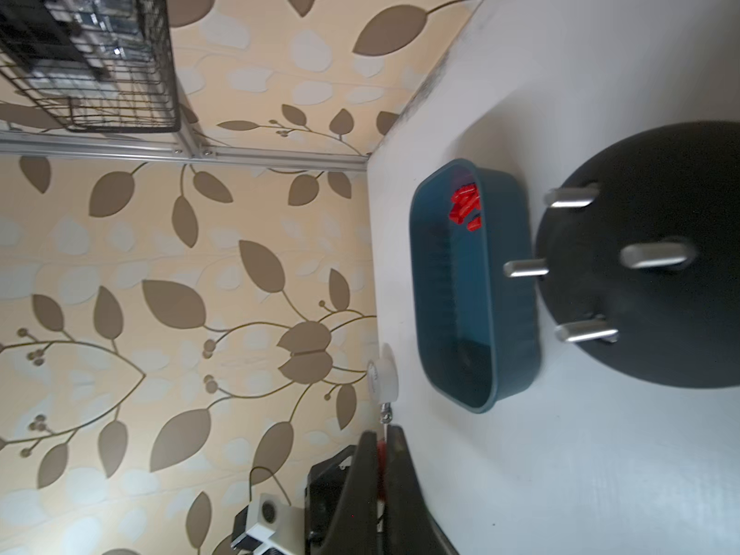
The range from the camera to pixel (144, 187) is 0.734 metres.
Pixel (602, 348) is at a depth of 0.161 metres.
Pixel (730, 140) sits 0.119 metres from the camera.
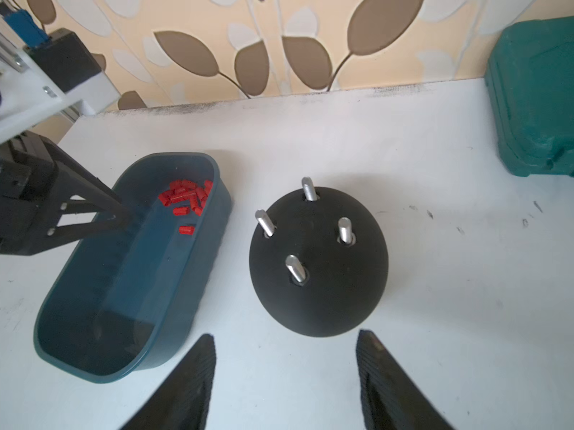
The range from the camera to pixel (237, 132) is 0.423 metres.
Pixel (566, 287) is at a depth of 0.217 metres.
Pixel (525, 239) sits 0.241 metres from the camera.
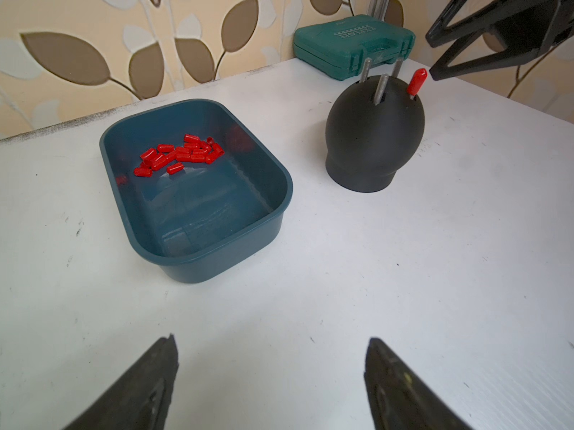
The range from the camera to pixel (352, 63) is 0.534 metres.
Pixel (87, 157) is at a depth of 0.356 metres.
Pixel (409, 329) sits 0.234 metres from the camera.
